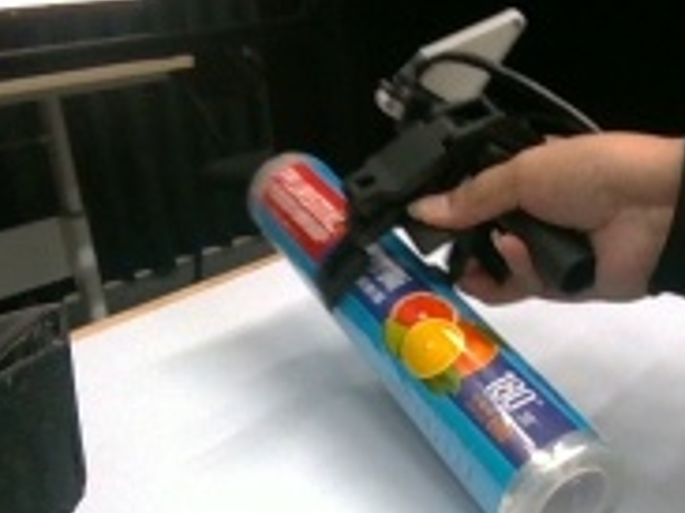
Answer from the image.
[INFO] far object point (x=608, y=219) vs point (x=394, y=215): point (x=394, y=215)
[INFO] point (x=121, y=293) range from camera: 277 cm
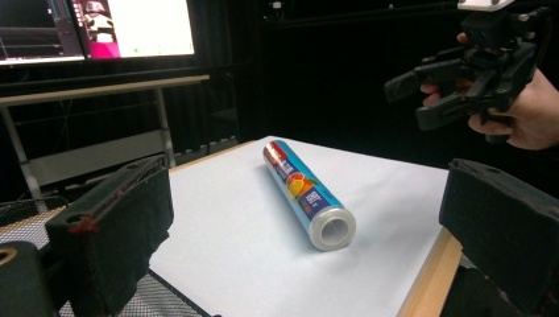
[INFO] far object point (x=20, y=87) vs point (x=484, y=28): point (x=20, y=87)
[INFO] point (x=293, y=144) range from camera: 77 cm
